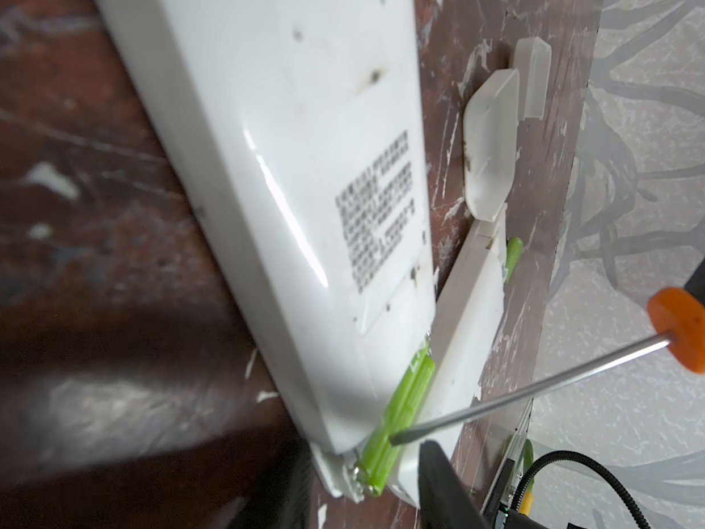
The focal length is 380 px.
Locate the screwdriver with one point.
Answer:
[526, 388]

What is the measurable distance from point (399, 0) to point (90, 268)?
63 millimetres

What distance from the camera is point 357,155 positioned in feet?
0.208

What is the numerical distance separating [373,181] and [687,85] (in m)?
0.717

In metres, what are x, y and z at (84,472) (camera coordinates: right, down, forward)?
(-0.037, 0.027, 0.056)

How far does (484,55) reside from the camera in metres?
0.159

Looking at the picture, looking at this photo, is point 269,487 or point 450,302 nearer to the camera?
point 269,487

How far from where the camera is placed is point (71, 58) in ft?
0.145

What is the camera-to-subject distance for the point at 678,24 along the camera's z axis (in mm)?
537

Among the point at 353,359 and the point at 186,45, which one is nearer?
the point at 186,45

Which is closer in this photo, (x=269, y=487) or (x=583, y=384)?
(x=269, y=487)

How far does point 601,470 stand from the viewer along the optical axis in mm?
437

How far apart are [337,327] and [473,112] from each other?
0.114 meters

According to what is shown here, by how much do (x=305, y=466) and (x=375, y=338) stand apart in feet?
0.110

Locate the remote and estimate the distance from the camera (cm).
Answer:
[291, 141], 5.2 cm

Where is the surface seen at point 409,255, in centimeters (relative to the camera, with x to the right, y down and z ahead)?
(1.3, -0.2, 8.8)

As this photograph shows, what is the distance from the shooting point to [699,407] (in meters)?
0.560

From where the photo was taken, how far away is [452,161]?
5.92 inches

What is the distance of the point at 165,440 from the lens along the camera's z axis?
6.6 cm
